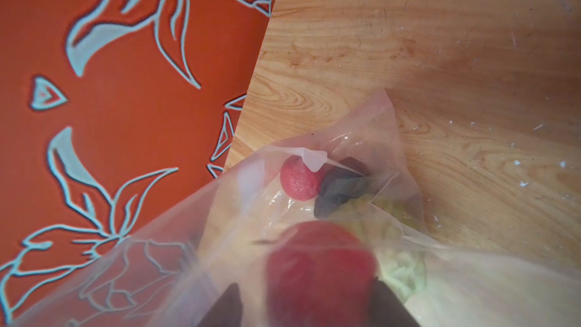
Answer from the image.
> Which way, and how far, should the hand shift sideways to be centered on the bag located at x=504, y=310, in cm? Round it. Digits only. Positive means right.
17
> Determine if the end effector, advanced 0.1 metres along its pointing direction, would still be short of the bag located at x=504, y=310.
No
